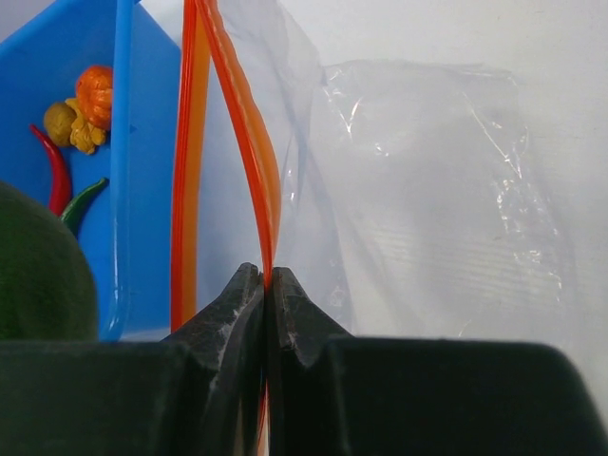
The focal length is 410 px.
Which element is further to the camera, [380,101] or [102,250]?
[102,250]

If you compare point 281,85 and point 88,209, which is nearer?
point 281,85

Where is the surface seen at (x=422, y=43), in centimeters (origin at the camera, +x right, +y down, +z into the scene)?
(10.3, -16.2, 36.5)

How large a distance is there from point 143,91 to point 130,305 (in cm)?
20.8

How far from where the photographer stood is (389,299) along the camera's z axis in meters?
0.33

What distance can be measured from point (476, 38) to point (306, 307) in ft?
1.08

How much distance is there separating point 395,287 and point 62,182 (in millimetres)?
473

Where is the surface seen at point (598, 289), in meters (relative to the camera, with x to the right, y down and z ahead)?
(0.189, 0.039, 0.277)

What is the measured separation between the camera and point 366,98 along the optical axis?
37.9 cm

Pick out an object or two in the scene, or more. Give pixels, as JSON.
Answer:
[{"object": "zipper", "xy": [253, 142]}]

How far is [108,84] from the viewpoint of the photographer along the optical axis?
1.558 ft

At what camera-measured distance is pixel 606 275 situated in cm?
27.6

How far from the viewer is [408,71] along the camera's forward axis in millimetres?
366

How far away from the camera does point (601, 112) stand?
296 mm

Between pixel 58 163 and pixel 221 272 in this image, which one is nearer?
pixel 221 272

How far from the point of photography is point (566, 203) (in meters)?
0.29

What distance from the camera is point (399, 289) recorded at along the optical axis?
331 millimetres
